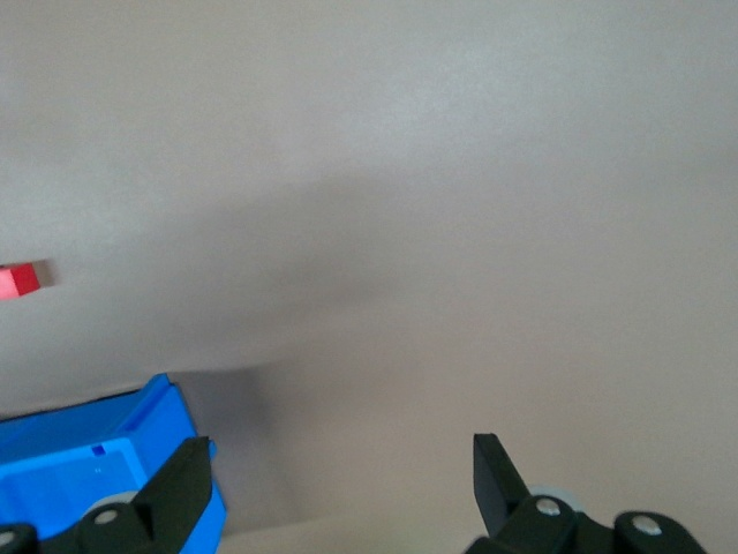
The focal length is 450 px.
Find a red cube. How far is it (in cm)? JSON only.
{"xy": [19, 279], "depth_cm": 53.4}
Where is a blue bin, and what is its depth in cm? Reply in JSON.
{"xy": [67, 458], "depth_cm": 45.9}
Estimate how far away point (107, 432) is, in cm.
47.9
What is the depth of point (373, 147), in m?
0.520
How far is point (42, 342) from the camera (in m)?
0.589
